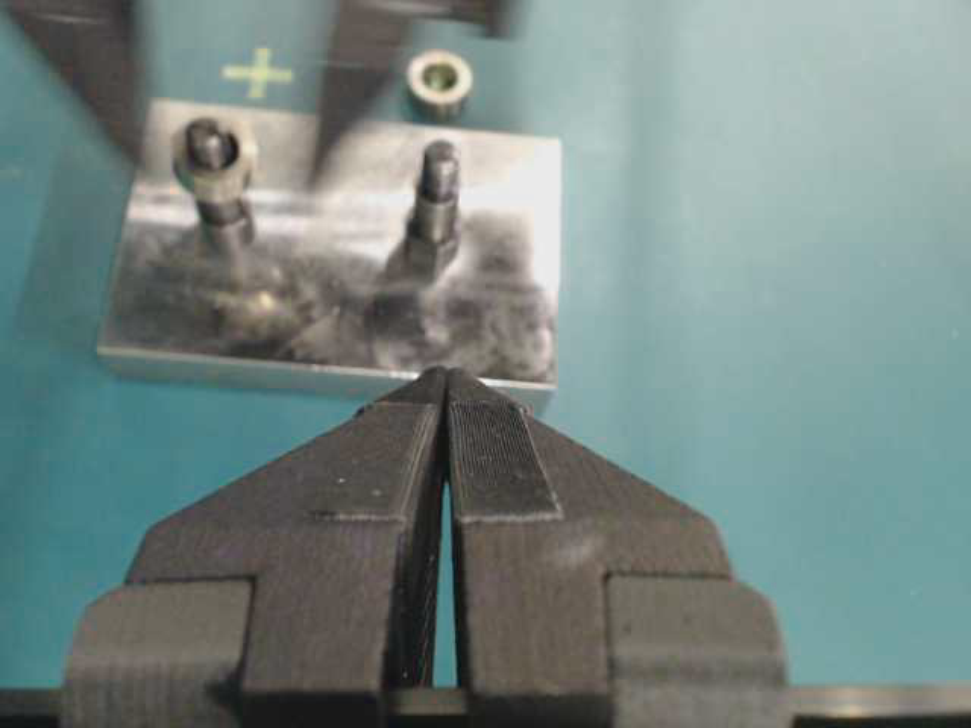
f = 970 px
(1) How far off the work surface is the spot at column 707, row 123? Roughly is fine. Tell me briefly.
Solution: It's 0 mm up.
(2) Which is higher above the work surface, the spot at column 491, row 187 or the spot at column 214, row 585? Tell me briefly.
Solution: The spot at column 214, row 585 is higher.
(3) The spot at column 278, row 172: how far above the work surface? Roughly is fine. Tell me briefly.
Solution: It's 24 mm up.
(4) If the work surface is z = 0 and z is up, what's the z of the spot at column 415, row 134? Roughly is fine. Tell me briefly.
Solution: It's 24 mm up.
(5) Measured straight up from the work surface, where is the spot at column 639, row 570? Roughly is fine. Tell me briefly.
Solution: It's 250 mm up.
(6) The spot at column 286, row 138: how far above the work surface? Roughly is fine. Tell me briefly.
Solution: It's 24 mm up.
